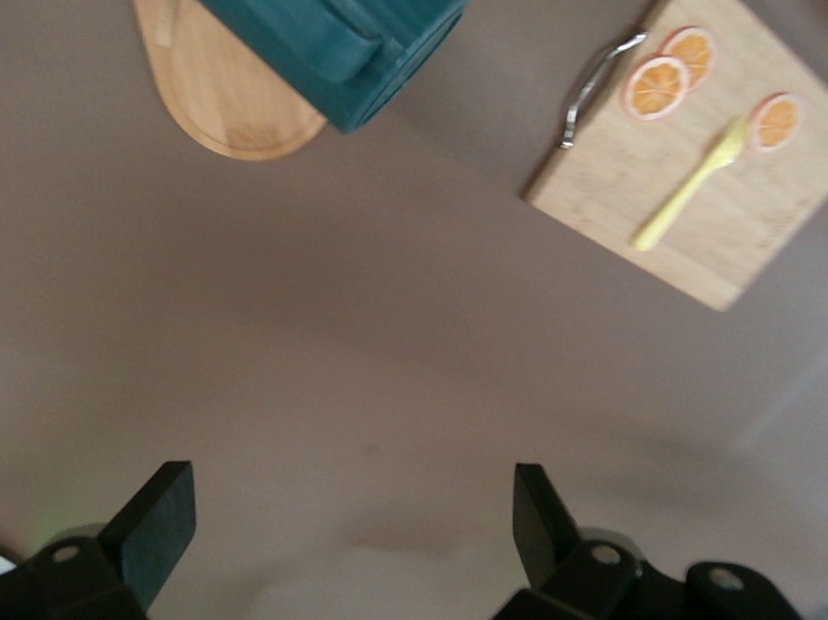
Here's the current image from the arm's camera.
According to the camera on the gripper, do we move up or down to point at the dark teal cup?

up

How far is it, along the gripper's heading, from the fingertips to the dark teal cup? Give it in inches. Number only.

1.1

